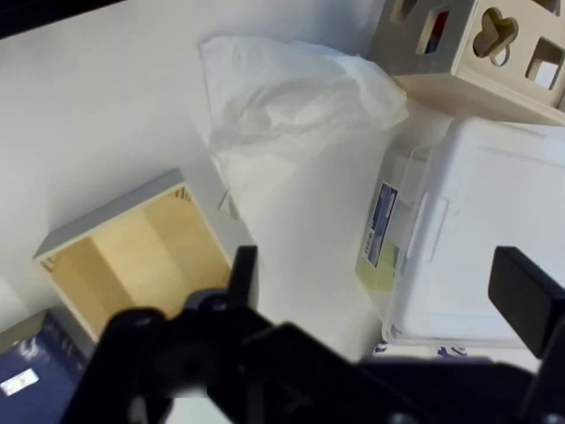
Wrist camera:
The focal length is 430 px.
> How far back from the lens is the white lid at (548,206)?
A: 681 millimeters
B: 405 millimeters
B
> How far back from the lens is the spot at (549,266)?
A: 825 millimeters
B: 423 millimeters
C: 217 millimeters
B
> How far back from the lens is the spot at (531,171)?
A: 608 millimeters
B: 390 millimeters
B
> How far back from the lens is the spot at (539,106)?
A: 789 millimeters
B: 1728 millimeters
C: 165 millimeters
D: 361 millimeters
D
